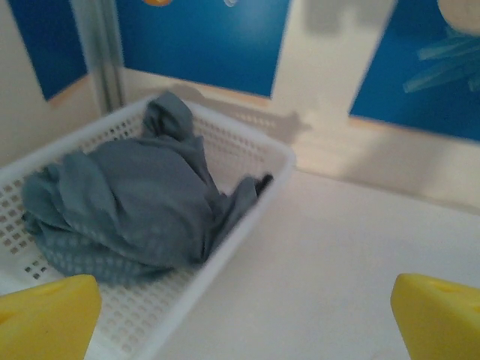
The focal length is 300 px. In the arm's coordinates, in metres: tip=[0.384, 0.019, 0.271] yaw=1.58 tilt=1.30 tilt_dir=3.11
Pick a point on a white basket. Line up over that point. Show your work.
White basket: at (258, 191)
Spot straight below the gripper: below the image
Error right in the image ≈ 0.039 m
Error up in the image ≈ 0.205 m
Image right, in the arm's axes = (cos(yaw), sin(yaw)) = (cos(1.58), sin(1.58)) = (-0.009, 1.000)
Image up, in the arm's axes = (-sin(yaw), cos(yaw)) = (-1.000, -0.009)
Move = error right * image right + error up * image up = 0.039 * (-0.009, 1.000) + 0.205 * (-1.000, -0.009) = (-0.205, 0.037) m
Target = tip + move = (0.384, 0.019) + (-0.205, 0.037) = (0.179, 0.056) m
Length of the move = sqrt((-0.205)^2 + 0.037^2) = 0.208 m
Lined up already (within 0.02 m)? 0.208 >= 0.02, so no
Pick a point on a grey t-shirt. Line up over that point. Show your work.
Grey t-shirt: at (136, 202)
Spot straight below the gripper: below the image
Error right in the image ≈ -0.095 m
Error up in the image ≈ 0.175 m
Image right, in the arm's axes = (cos(yaw), sin(yaw)) = (cos(1.58), sin(1.58)) = (-0.009, 1.000)
Image up, in the arm's axes = (-sin(yaw), cos(yaw)) = (-1.000, -0.009)
Move = error right * image right + error up * image up = -0.095 * (-0.009, 1.000) + 0.175 * (-1.000, -0.009) = (-0.174, -0.097) m
Target = tip + move = (0.384, 0.019) + (-0.174, -0.097) = (0.210, -0.078) m
Length of the move = sqrt((-0.174)^2 + (-0.097)^2) = 0.199 m
Lined up already (within 0.02 m)? 0.199 >= 0.02, so no
